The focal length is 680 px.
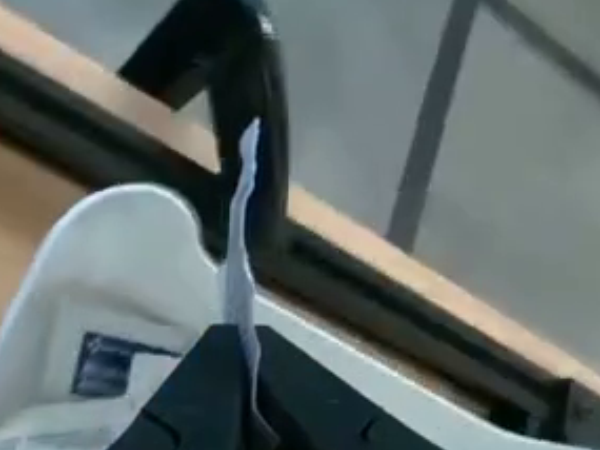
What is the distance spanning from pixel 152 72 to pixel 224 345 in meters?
0.182

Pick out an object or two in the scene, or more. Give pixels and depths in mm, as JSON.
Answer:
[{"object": "bin", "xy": [131, 244], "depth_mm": 161}]

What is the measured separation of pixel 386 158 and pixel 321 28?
12.80 inches

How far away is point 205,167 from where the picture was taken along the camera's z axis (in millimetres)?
227

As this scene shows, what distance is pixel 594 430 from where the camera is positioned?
0.283 metres

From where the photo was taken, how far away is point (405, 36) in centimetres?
170.4

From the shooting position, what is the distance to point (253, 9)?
0.215 m

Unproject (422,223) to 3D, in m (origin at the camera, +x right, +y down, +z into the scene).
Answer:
(0.263, -0.002, 1.588)

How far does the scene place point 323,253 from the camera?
242 mm

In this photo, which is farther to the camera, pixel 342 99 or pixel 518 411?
pixel 342 99

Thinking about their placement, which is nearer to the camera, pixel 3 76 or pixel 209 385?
pixel 209 385

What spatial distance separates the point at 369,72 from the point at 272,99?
143.8 cm

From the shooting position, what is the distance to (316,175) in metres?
1.446

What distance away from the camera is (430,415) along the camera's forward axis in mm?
207

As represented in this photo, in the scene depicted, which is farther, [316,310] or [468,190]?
[468,190]

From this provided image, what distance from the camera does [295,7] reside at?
151.6cm

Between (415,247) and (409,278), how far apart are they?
1315 mm

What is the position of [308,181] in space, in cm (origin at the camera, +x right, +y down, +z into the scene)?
(1.1, -8.9, 142.5)
